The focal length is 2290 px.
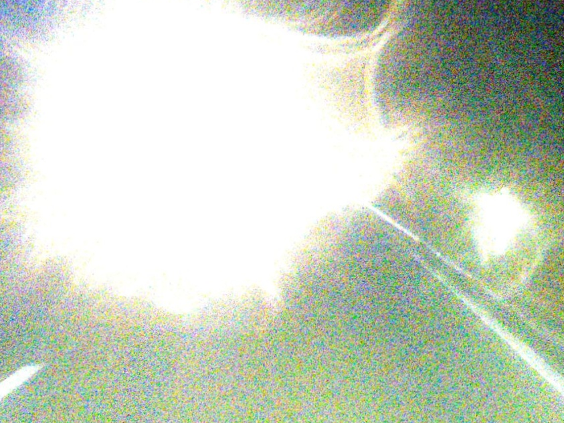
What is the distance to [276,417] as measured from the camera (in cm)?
1359

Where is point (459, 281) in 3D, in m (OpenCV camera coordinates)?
(2.13, 0.83, 27.38)

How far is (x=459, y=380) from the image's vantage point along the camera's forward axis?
15.7m

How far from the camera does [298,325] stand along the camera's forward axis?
19.3 meters

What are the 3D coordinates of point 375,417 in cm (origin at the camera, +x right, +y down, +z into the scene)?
(53, 116, 1306)

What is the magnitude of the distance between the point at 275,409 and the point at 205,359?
126 inches

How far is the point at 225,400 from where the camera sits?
46.2 feet

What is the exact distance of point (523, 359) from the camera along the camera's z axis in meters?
16.8

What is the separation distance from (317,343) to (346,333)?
2.90ft

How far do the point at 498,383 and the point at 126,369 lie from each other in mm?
2589

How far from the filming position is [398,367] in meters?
16.3

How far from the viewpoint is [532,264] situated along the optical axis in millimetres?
27712

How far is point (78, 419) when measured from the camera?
1293 cm

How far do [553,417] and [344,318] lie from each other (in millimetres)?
7265

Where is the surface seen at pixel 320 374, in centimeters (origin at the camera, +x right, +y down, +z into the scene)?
(27, 112, 1586)

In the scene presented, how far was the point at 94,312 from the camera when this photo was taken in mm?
21589

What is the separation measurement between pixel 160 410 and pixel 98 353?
11.5 feet

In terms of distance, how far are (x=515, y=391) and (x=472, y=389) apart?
275 mm
